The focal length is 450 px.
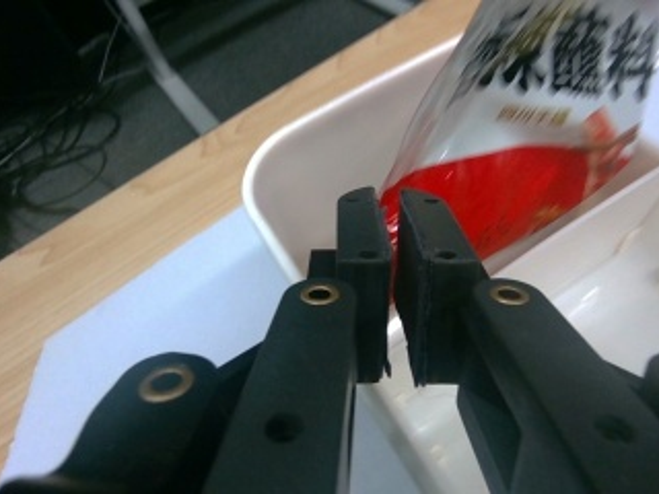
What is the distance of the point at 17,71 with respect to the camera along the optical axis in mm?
1324

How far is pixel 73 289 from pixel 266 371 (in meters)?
0.242

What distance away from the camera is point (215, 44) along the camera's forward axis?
153.8cm

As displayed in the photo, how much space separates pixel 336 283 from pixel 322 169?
0.076 metres

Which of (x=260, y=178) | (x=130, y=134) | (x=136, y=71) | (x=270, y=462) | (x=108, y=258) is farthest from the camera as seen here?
(x=136, y=71)

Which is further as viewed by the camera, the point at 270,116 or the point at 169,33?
the point at 169,33

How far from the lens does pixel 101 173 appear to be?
1275mm

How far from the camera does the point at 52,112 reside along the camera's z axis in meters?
1.474

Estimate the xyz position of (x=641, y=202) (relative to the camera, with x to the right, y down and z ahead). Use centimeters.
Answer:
(11.6, -1.7, 15.8)

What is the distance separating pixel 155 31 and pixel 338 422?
1864mm

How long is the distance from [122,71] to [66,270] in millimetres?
1515

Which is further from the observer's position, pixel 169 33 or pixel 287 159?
pixel 169 33

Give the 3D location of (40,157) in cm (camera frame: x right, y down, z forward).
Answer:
(-85.2, -26.5, 136.0)

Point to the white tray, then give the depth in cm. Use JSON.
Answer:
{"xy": [303, 175], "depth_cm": 14.5}

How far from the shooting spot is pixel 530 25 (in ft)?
0.391

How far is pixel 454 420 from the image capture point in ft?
0.530

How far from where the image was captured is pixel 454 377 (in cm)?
8.6

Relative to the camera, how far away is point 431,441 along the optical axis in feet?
0.521
